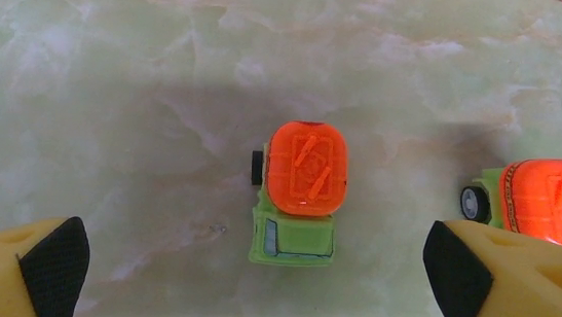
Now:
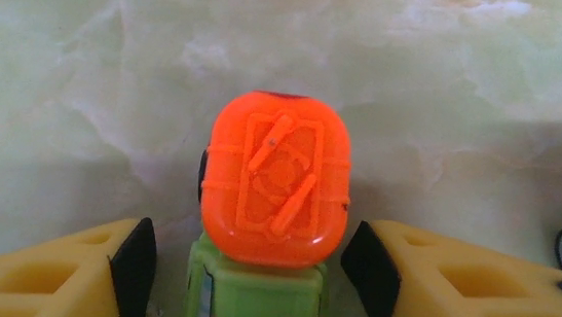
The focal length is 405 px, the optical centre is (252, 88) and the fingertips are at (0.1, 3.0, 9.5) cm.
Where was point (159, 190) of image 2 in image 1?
[221, 157]
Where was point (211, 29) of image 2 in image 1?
[252, 53]
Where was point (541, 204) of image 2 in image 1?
[456, 173]
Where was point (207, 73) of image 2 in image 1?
[250, 84]
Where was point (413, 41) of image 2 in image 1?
[385, 67]
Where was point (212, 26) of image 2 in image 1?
[253, 51]
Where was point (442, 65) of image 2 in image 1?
[402, 84]
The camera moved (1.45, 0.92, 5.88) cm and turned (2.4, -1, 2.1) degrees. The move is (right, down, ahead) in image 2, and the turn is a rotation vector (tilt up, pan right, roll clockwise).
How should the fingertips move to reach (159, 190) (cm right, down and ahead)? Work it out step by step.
Match in image 1: (221, 157)
Lens distortion: small
Without the rotation = (221, 157) rotated by (-2.4, 1, -2.1) degrees = (231, 175)
Disparity in x = 231 - 159 = 72 px
Pixels from centre = 231 - 252 = -21 px
Depth = (focal length * move right - pixels from centre * move ahead) / disparity = (405 * 1.45 - (-21) * 5.88) / 72 = (587.25 - (-123.48)) / 72 = 710.73 / 72 = 9.9 cm
Right of the camera = (x - centre x) * depth / focal length = (159 - 252) * 9.9 / 405 = -2.3 cm
Down from the camera = (y - centre y) * depth / focal length = (190 - 88) * 9.9 / 405 = 2.5 cm
From the fingertips = (right, down, depth) - fingertips = (-2.3, 2.5, 9.9) - (0.1, 3.0, 9.5) = (-2.4, -0.5, 0.4) cm
Between the fingers? maybe
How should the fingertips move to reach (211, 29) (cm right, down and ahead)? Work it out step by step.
Match in image 1: (252, 53)
Lens distortion: small
Without the rotation = (252, 53) rotated by (-2.4, 1, -2.1) degrees = (258, 70)
Disparity in x = 258 - 211 = 47 px
Pixels from centre = 258 - 252 = 6 px
Depth = (focal length * move right - pixels from centre * move ahead) / disparity = (405 * 1.45 - 6 * 5.88) / 47 = (587.25 - 35.28) / 47 = 551.97 / 47 = 11.7 cm
Right of the camera = (x - centre x) * depth / focal length = (211 - 252) * 11.7 / 405 = -1.2 cm
Down from the camera = (y - centre y) * depth / focal length = (29 - 88) * 11.7 / 405 = -1.7 cm
From the fingertips = (right, down, depth) - fingertips = (-1.2, -1.7, 11.7) - (0.1, 3.0, 9.5) = (-1.3, -4.7, 2.2) cm
Between the fingers? no
